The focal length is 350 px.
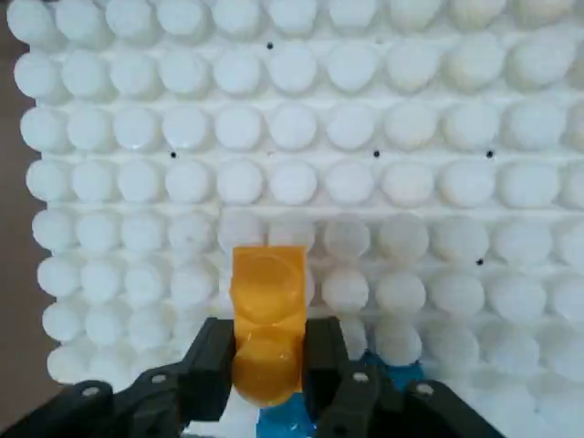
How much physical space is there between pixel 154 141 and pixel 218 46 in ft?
0.223

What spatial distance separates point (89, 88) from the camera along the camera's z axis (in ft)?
0.687

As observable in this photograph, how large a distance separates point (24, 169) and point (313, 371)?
0.891 feet

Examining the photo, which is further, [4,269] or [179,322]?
[4,269]

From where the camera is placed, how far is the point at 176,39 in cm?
20.2

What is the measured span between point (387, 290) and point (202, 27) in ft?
0.598

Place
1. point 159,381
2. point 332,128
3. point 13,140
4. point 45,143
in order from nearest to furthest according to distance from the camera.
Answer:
point 159,381 → point 332,128 → point 45,143 → point 13,140

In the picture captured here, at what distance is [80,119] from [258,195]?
0.391 feet

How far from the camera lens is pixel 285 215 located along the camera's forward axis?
0.677 ft

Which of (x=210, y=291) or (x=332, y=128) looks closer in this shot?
(x=332, y=128)

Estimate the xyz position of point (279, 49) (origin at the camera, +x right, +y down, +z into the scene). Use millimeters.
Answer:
(-8, -95, 192)

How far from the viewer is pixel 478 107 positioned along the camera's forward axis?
0.180m

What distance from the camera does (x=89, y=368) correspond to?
0.781ft

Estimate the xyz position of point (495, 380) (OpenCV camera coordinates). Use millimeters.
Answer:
(116, 92, 202)

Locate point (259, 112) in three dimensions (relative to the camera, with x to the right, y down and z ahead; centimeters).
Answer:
(-2.0, -6.3, 20.0)

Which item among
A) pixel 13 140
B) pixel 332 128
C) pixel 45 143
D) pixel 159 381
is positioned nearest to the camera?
pixel 159 381

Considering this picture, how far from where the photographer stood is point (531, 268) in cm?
19.3

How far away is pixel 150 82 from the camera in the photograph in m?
0.205

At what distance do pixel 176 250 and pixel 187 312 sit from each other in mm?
41

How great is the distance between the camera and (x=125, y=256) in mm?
230

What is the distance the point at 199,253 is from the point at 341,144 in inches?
4.21

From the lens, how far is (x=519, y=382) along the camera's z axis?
0.658ft

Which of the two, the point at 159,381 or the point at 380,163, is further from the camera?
the point at 380,163
